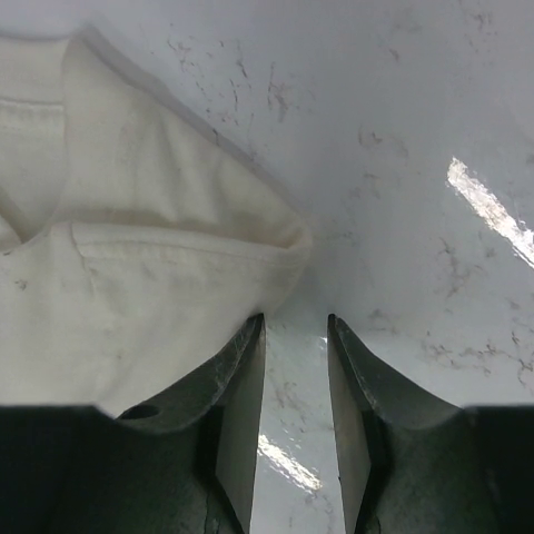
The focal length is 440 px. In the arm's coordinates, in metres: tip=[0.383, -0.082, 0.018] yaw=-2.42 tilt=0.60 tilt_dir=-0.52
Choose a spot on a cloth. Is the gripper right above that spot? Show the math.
Cloth: at (116, 245)
Where the gripper would land: (299, 321)
Error right in the picture ≈ -0.063 m
Error up in the picture ≈ 0.027 m
Picture right, in the arm's axes = (cos(yaw), sin(yaw)) = (cos(-2.42), sin(-2.42)) = (-0.751, -0.661)
Picture up, in the arm's axes = (-sin(yaw), cos(yaw)) = (0.661, -0.751)
Move = error right × picture right + error up × picture up = -0.063 × (-0.751, -0.661) + 0.027 × (0.661, -0.751) = (0.065, 0.021) m
Target = tip + move = (0.383, -0.082) + (0.065, 0.021) = (0.448, -0.061) m
Length of the move = √(0.065² + 0.021²) = 0.068 m
Lined up (within 0.02 m)? 0.068 ≥ 0.02, so no
